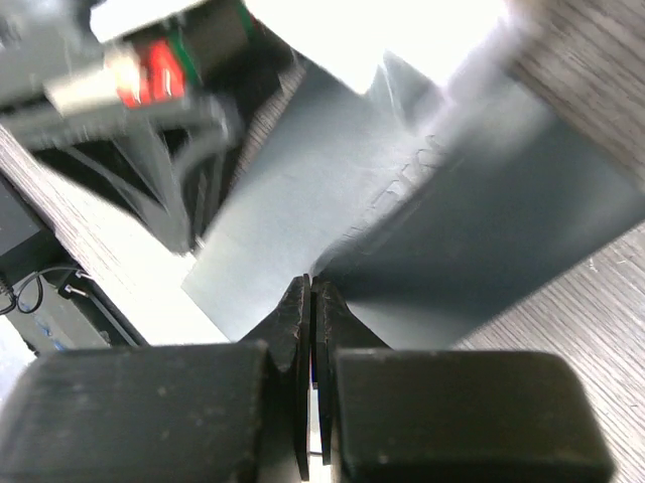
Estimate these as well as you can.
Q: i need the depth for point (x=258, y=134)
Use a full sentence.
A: Point (x=258, y=134) has a depth from the camera of 16.8 centimetres.
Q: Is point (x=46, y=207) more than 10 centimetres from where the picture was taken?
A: yep
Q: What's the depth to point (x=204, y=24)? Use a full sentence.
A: The distance from the camera to point (x=204, y=24) is 7.9 centimetres.
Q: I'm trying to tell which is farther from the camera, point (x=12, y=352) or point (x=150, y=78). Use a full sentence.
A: Of point (x=12, y=352) and point (x=150, y=78), the more distant from the viewpoint is point (x=12, y=352).
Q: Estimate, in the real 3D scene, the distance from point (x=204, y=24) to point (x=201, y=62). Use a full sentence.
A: The distance from point (x=204, y=24) to point (x=201, y=62) is 0.8 centimetres.
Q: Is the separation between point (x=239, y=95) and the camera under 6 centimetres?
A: nope
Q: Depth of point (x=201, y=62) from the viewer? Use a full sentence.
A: In camera coordinates, point (x=201, y=62) has a depth of 7.9 centimetres.
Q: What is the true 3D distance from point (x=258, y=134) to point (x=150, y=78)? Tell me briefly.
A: Straight-line distance, point (x=258, y=134) to point (x=150, y=78): 8.9 centimetres.
